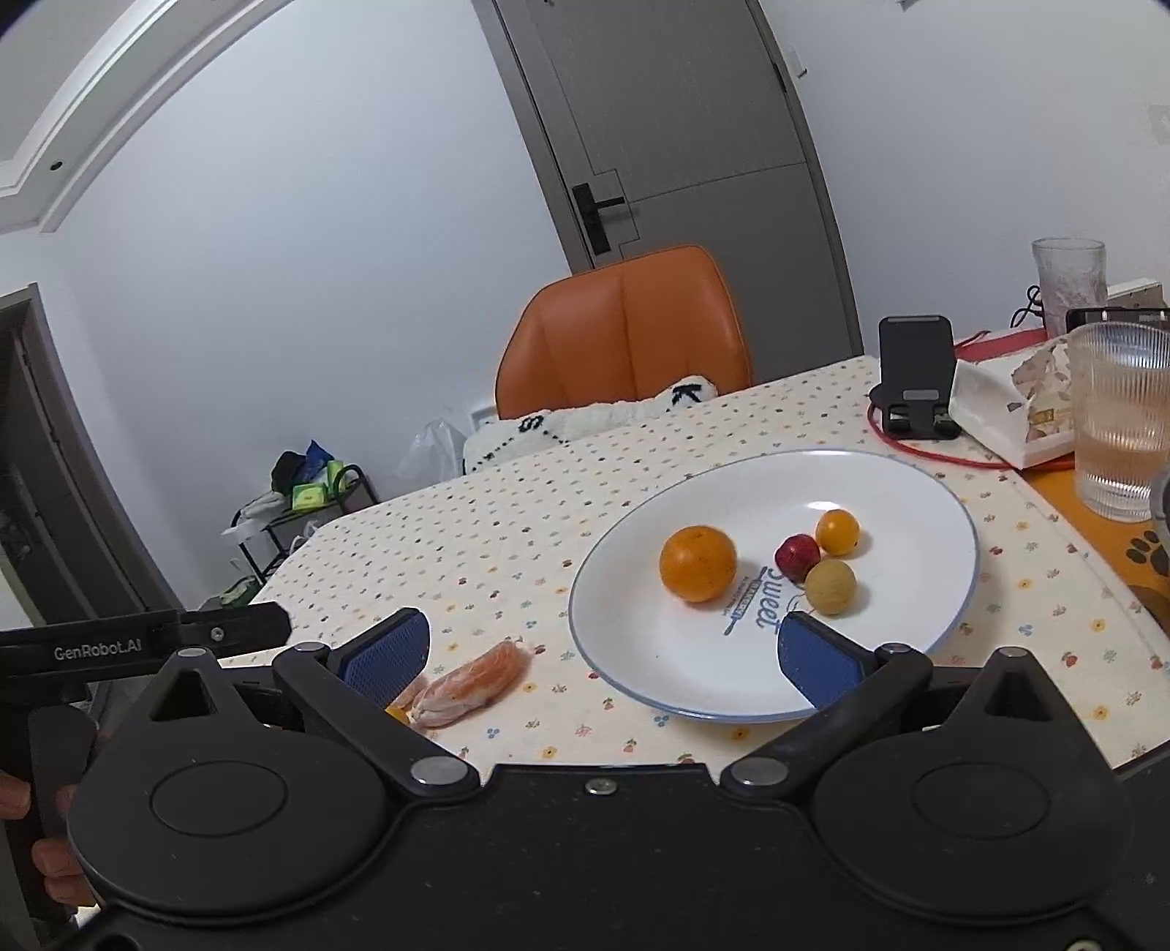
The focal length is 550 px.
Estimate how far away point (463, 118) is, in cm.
144.7
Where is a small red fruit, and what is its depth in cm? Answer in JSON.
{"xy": [798, 556], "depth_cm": 27.1}
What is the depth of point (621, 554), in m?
0.317
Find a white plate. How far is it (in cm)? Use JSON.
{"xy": [704, 662], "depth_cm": 25.3}
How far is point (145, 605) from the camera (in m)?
2.090
